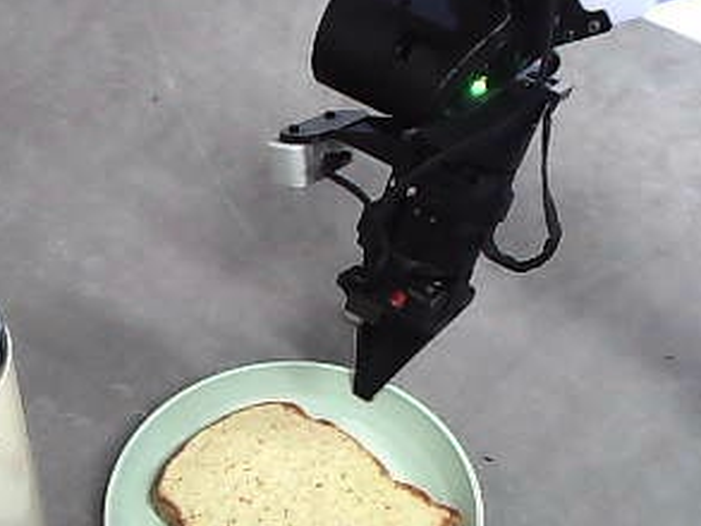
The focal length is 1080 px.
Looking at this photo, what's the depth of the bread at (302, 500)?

582 mm.

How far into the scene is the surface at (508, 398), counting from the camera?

671 mm.

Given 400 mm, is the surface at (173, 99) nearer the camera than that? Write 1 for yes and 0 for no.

0

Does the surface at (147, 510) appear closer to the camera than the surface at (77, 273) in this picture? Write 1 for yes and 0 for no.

1

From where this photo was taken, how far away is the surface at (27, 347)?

660 mm.

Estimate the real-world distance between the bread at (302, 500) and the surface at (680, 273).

337 mm.

